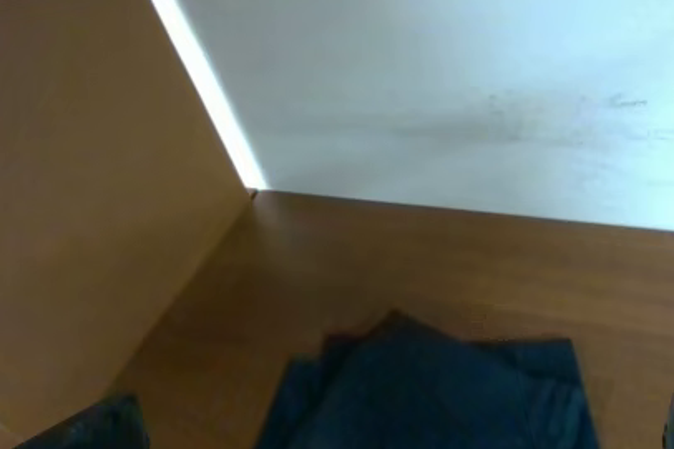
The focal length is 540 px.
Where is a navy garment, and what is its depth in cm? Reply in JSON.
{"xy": [429, 431], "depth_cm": 47.1}
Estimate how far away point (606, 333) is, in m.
0.55
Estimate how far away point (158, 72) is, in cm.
66.3
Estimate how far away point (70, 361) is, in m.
0.59
